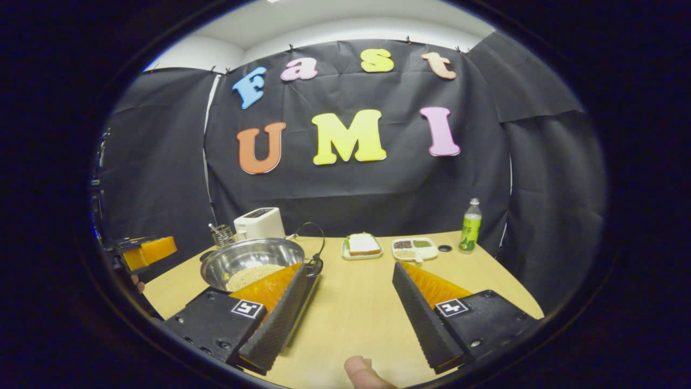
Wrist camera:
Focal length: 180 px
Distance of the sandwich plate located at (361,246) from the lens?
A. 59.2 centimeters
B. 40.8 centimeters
A
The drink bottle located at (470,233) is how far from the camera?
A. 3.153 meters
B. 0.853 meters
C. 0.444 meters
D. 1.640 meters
C
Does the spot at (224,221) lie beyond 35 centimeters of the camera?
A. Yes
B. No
A
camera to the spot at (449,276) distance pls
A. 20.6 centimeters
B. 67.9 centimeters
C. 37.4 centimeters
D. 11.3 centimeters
C
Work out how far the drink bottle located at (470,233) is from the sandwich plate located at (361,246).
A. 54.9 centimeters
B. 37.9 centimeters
B
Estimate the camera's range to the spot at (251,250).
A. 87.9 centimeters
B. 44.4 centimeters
B
